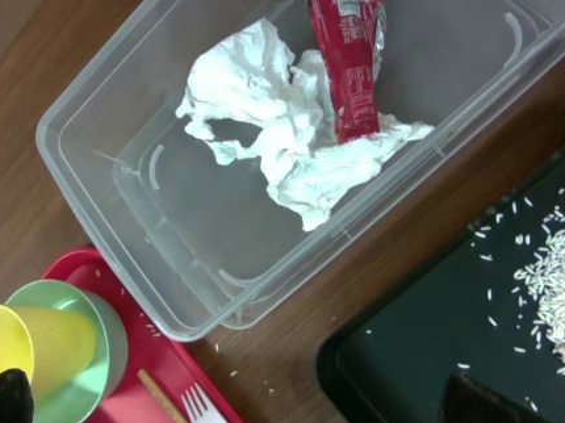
How far to the side of the end effector does the black tray located at 389,359 lie, in centimetres? Round it.
Answer: 11 cm to the right.
How far does the TCP still need to travel forward to reach the level of the white tissue located at 241,89, in centimetres? Round it.
Answer: 23 cm.
Give the straight-line distance between the red wrapper located at 342,19 and the tool tip. (in centimetres) Round it.
Answer: 29 cm.
What vertical offset, in the gripper frame, lies between the white tissue located at 241,89 and the gripper's approach axis, in centimetres? Round it.
Answer: 4 cm up.
Would the hand remain short of the black tray located at 389,359 following a 8 cm forward move along its axis? Answer yes or no.
Answer: Yes.
